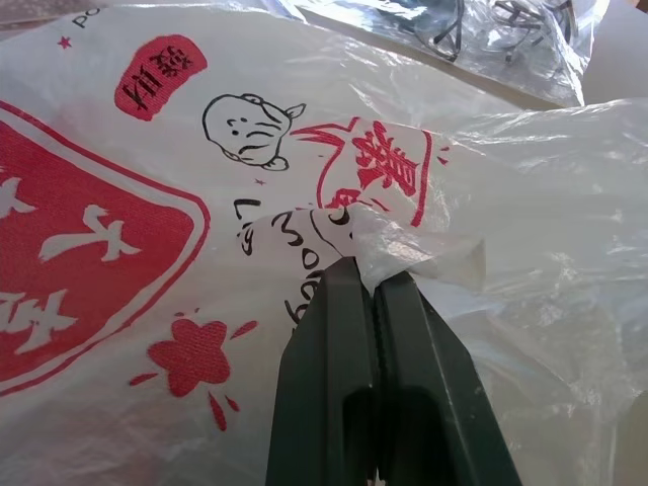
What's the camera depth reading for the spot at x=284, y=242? 10.9 centimeters
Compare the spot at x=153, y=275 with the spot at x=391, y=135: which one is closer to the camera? the spot at x=153, y=275
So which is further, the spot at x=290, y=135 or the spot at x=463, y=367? the spot at x=290, y=135
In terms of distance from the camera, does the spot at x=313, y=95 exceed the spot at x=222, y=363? yes
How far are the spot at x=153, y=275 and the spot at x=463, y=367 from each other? 8.9 centimeters
